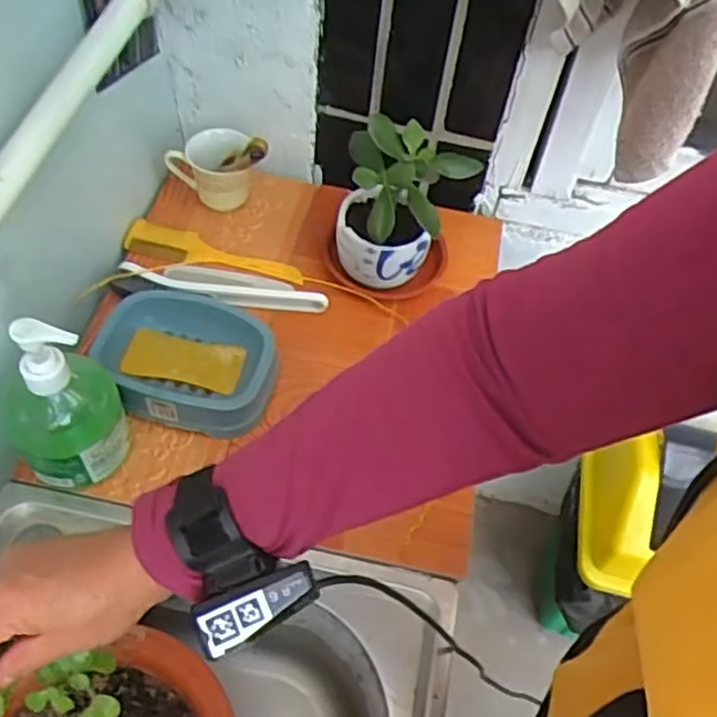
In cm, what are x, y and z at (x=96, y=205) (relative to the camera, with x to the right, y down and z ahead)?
(-28.1, -16.5, 76.8)

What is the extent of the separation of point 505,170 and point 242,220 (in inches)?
11.76

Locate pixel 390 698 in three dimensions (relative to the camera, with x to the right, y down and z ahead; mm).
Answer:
(24, 254, 534)

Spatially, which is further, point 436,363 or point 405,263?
point 405,263

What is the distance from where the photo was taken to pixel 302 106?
0.809 meters

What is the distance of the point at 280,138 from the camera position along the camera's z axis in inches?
33.17

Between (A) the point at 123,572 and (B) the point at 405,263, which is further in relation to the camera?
(B) the point at 405,263

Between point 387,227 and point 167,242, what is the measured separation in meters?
0.252

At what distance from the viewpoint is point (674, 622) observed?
214 mm

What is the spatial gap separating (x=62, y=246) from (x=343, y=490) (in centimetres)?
49.9

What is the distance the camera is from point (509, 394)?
34.1 centimetres

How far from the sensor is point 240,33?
0.765 meters

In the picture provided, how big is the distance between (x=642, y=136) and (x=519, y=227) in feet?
0.822

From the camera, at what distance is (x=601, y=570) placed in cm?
94.0

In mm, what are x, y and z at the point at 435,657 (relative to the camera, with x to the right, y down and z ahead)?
(58, 227, 541)

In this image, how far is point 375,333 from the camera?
0.708 metres

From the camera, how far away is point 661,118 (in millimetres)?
589

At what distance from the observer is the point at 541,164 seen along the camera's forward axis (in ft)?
2.538

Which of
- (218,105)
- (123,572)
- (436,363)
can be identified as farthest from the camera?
(218,105)

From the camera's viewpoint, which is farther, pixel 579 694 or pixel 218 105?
pixel 218 105

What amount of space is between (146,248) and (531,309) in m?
0.539

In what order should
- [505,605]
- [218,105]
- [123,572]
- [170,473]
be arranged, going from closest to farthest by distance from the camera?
[123,572] < [170,473] < [218,105] < [505,605]

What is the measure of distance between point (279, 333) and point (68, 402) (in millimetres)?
223
